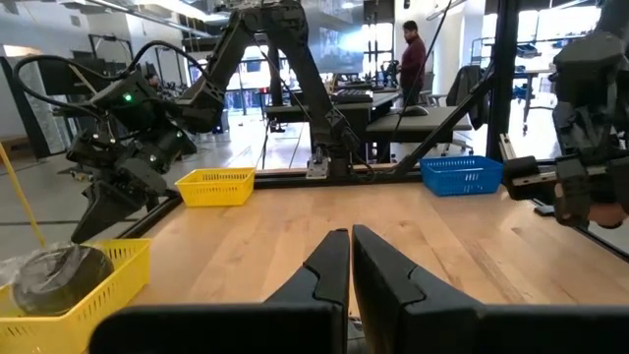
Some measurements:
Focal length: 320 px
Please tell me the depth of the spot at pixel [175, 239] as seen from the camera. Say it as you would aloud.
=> fifty-four centimetres
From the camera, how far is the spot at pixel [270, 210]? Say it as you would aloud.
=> sixty-three centimetres
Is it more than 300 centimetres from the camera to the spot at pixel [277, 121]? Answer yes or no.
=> no
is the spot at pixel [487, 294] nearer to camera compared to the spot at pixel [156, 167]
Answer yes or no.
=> yes
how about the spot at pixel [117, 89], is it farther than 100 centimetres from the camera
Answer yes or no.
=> no
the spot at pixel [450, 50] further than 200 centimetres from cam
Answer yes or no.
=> yes
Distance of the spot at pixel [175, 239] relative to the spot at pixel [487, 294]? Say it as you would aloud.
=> forty-seven centimetres
